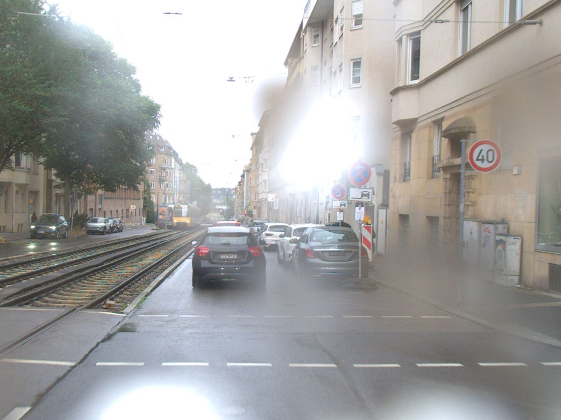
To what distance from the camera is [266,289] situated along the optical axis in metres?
15.0

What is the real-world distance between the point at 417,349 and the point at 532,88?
28.6ft

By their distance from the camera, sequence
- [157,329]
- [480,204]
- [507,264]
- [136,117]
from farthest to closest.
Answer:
[136,117]
[480,204]
[507,264]
[157,329]

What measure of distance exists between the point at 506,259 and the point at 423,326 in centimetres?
559

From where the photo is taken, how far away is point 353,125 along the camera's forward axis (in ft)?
107

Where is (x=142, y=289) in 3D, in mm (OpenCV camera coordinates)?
(-3325, 1818, 15503)

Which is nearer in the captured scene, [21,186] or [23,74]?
[23,74]

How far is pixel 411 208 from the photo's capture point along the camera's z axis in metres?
23.6

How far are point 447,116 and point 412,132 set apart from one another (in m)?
4.35

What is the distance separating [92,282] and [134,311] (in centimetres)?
669

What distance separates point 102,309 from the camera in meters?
10.8

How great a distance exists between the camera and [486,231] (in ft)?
51.9

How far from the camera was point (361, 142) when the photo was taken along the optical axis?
105ft

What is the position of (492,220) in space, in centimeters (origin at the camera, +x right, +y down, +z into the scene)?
(523, 25, 1639)

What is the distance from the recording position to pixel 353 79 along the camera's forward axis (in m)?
32.5

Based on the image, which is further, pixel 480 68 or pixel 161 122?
pixel 161 122

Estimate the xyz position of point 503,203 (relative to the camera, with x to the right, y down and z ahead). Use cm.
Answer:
(532, -15, 1588)

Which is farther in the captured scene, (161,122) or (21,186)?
(161,122)

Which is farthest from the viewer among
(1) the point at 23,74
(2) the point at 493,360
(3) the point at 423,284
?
(1) the point at 23,74

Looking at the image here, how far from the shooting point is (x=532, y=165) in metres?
14.4

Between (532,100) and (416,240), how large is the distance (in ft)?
29.6

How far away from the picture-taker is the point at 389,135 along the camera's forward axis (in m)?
31.9

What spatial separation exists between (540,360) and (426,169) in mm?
14954
